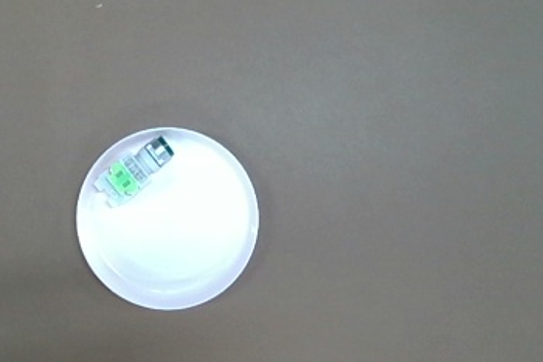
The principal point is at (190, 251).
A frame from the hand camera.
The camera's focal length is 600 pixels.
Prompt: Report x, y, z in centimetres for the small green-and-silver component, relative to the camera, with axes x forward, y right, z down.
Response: 59.3, -5.6, -7.8

